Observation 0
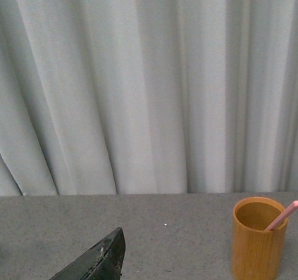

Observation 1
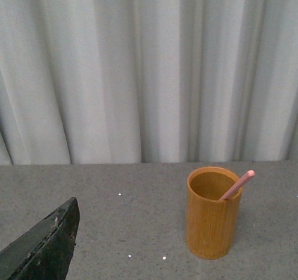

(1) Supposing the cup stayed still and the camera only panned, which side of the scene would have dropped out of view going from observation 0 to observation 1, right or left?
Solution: Left
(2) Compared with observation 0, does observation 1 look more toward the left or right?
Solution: Right
